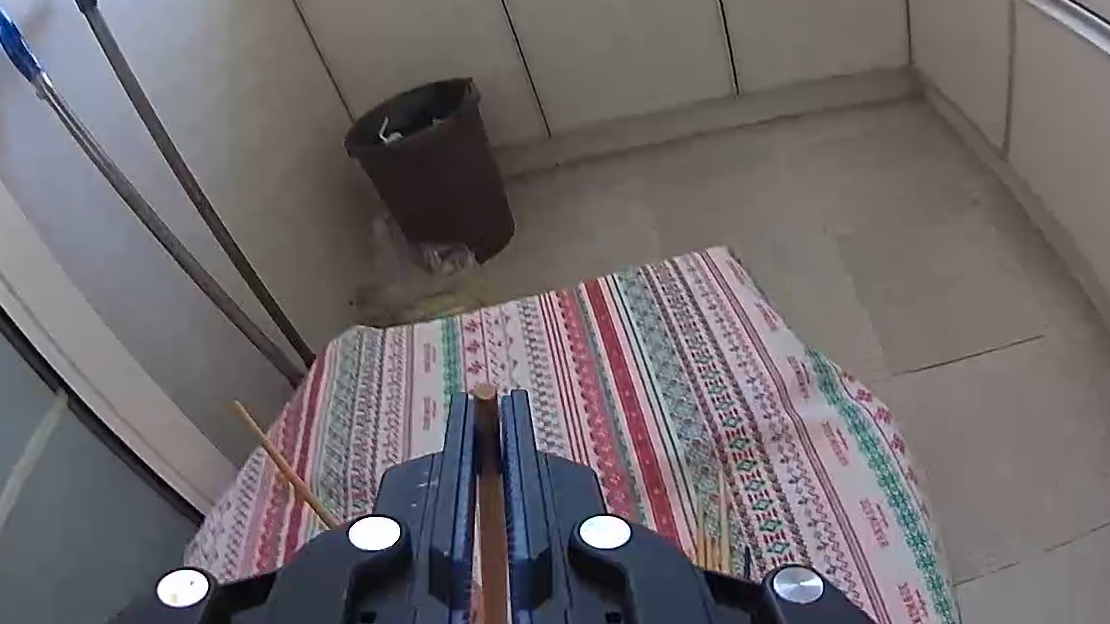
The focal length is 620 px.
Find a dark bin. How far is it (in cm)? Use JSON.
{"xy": [436, 177], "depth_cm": 105.0}
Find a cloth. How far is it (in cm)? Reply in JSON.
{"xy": [663, 376], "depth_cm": 48.8}
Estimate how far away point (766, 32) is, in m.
1.063
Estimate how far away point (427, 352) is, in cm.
61.5
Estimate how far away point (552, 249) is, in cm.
113.5
